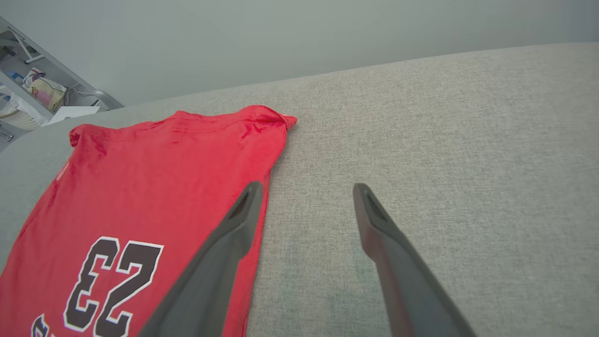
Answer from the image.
Q: What's the range from the camera to the point at x=161, y=125?
A: 297 millimetres
Q: How far away from the viewer does the point at x=353, y=276 sit?
A: 161 millimetres
Q: I want to know how far the point at x=502, y=211 is from the camera.
A: 160 millimetres
Q: How far does the camera sit from the point at x=281, y=218?
A: 194 millimetres
